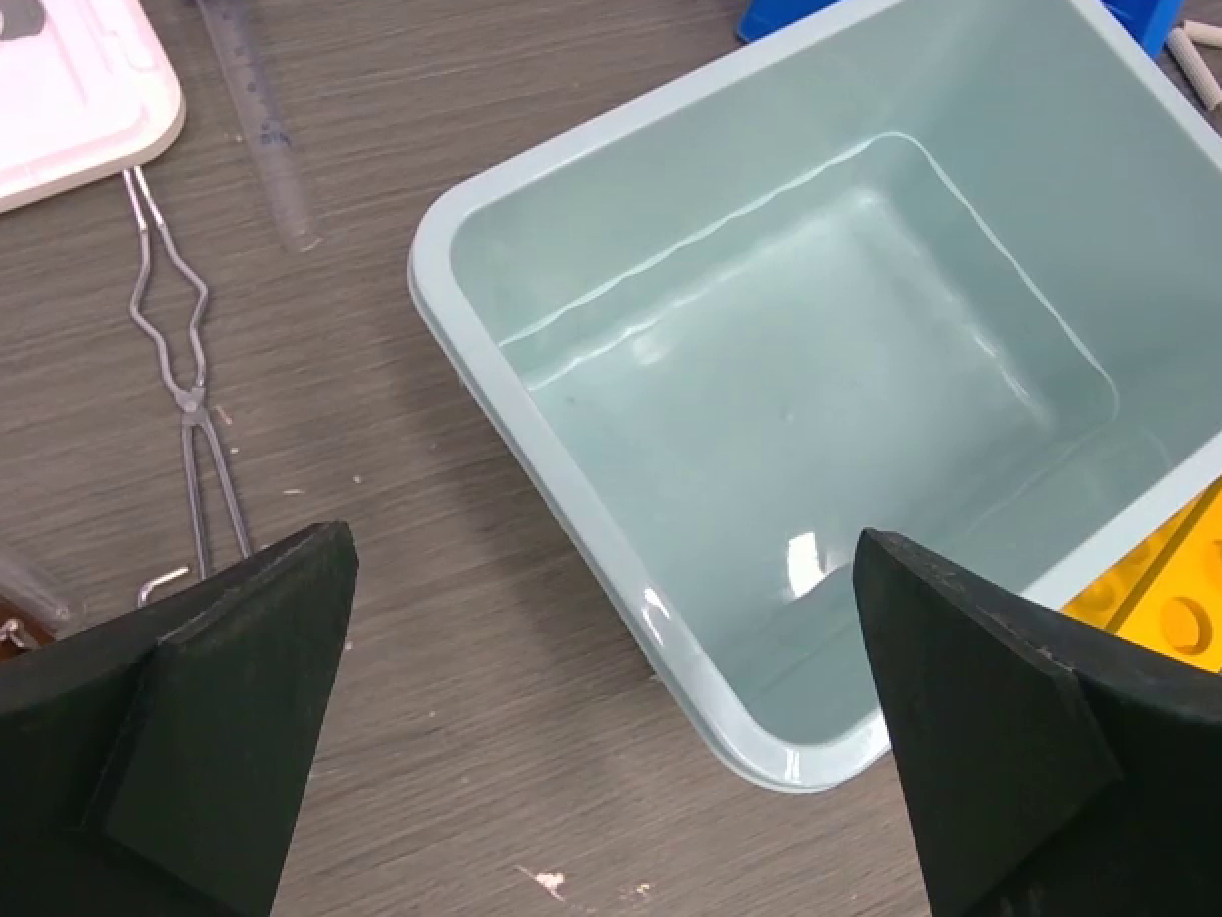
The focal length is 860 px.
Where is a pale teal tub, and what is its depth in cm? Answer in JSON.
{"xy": [901, 288], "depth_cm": 45.1}
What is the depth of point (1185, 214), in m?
0.338
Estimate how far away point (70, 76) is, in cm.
41.4
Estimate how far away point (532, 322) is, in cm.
36.8
